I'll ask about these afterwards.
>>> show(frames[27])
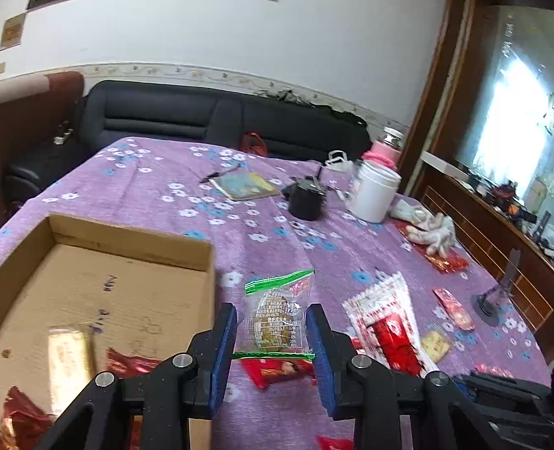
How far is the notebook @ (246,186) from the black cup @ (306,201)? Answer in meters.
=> Close to 0.12 m.
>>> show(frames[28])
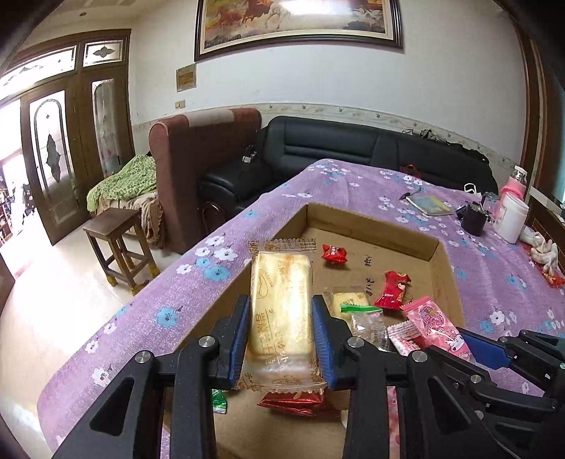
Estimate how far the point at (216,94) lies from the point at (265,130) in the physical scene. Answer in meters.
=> About 0.79 m apart.
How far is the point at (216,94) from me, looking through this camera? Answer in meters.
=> Roughly 1.70 m.
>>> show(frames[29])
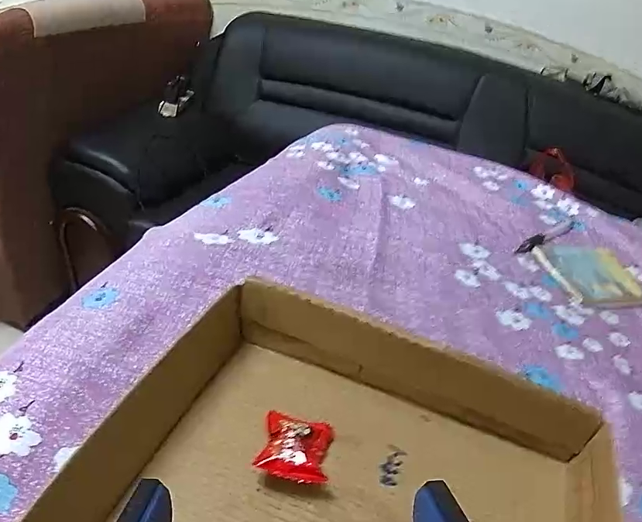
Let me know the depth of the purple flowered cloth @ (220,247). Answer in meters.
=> Somewhere near 0.32 m.
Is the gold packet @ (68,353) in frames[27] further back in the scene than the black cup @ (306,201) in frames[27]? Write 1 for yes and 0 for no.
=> 0
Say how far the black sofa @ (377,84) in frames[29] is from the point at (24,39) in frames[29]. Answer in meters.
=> Approximately 0.97 m.
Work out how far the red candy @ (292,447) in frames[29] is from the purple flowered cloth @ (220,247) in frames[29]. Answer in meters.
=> Roughly 0.17 m in a straight line.
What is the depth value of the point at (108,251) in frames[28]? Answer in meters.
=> 1.39 m.
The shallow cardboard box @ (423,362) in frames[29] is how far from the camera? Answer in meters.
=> Approximately 0.22 m.
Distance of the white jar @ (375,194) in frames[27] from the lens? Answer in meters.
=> That's 0.49 m.
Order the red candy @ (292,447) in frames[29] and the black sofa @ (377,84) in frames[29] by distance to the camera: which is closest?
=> That's the red candy.
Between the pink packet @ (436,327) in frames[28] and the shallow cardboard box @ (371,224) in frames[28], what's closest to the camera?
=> Looks like the pink packet.
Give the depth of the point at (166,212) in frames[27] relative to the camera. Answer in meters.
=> Roughly 0.35 m from the viewpoint.
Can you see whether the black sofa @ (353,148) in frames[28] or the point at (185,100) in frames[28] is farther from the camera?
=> The point at (185,100) in frames[28], by depth.
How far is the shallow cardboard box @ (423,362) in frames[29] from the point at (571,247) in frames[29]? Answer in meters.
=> It comes to 0.29 m.
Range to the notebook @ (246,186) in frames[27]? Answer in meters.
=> It's 0.48 m away.
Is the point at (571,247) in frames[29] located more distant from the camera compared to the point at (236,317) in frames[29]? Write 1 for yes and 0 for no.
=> 1
